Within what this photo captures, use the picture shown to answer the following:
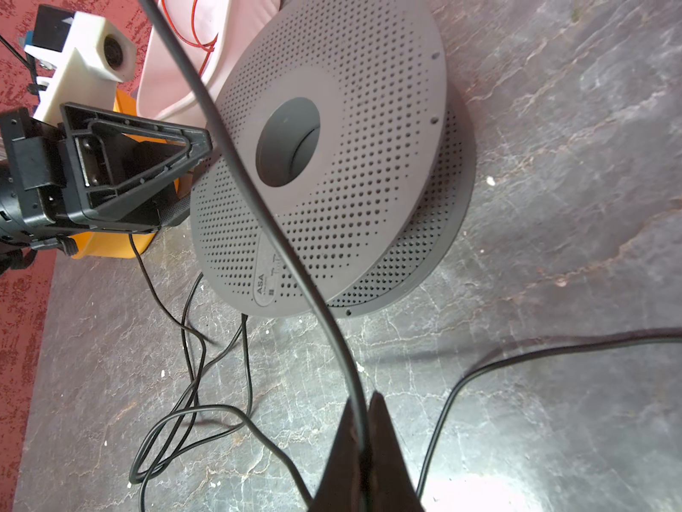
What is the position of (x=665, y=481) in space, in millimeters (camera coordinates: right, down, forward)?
(130, 85, 109)

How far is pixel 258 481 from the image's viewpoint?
232 mm

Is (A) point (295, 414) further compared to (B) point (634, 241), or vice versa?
(A) point (295, 414)

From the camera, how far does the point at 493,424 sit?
5.76 inches

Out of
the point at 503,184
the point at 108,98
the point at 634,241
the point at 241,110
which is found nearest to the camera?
the point at 634,241

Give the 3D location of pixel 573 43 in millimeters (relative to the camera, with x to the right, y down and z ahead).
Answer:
(132, -112, 151)

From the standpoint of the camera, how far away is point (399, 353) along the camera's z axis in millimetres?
182

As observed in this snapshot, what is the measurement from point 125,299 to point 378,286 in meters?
0.406

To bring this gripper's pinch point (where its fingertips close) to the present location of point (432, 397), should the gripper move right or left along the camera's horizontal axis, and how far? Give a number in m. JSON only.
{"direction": "right", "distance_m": 0.048}

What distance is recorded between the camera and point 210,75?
0.870 ft

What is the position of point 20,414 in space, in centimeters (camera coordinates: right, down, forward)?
(-62.2, 28.8, 61.5)

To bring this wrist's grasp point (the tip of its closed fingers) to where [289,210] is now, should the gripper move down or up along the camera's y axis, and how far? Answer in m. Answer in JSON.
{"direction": "up", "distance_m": 0.072}

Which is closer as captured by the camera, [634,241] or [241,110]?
[634,241]

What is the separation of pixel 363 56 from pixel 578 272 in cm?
15.1

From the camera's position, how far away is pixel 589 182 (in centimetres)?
13.7

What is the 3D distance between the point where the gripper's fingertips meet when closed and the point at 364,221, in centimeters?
7.3

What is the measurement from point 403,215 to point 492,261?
7.3cm

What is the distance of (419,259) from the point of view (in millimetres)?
178

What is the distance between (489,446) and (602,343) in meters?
0.072

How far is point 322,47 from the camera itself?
6.71 inches

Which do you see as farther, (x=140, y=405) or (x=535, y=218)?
(x=140, y=405)

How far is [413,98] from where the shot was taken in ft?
0.422

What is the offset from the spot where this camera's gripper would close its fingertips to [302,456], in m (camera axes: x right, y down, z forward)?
(-0.032, 0.086, 0.116)

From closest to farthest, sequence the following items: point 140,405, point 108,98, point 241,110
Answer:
point 241,110, point 108,98, point 140,405

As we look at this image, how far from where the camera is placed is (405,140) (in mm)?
128

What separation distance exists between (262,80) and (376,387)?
209 millimetres

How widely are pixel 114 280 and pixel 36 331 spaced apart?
14.87 inches
